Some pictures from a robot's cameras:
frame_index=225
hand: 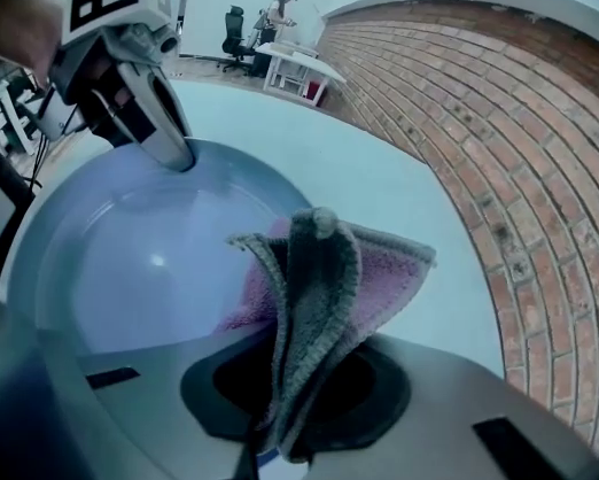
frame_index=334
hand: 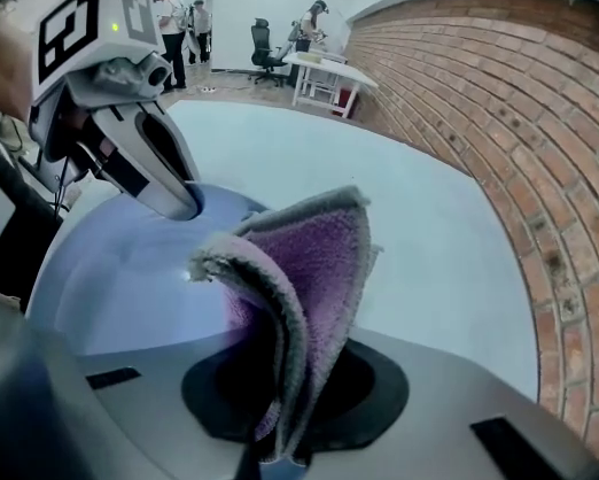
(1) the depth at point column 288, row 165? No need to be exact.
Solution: 209 mm.
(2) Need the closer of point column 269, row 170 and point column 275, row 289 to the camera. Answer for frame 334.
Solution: Point column 275, row 289.
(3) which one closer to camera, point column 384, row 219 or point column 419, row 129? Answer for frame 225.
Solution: Point column 384, row 219.
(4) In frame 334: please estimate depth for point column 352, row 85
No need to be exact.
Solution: 848 mm.
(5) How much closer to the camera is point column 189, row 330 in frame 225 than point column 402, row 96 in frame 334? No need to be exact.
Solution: 602 mm.
